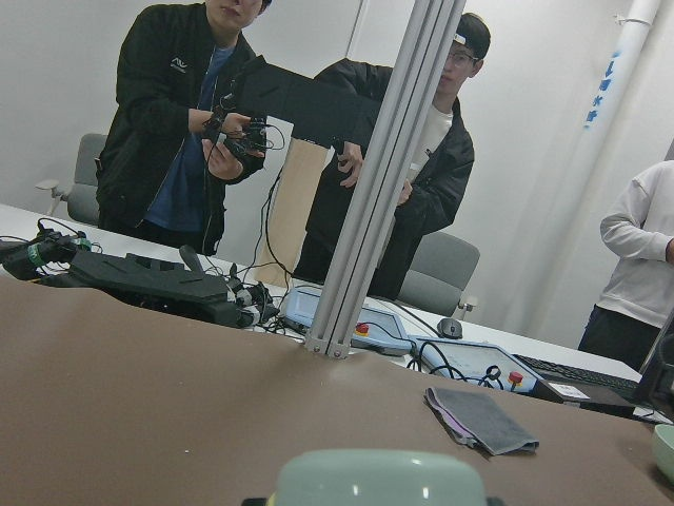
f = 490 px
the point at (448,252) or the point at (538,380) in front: the point at (538,380)
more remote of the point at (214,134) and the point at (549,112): the point at (549,112)
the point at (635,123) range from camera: 2.27 metres
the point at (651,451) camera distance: 0.79 metres
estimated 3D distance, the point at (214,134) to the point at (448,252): 1.50 metres
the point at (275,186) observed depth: 1.34 metres
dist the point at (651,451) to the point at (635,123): 1.96 metres
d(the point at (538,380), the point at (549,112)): 1.92 metres
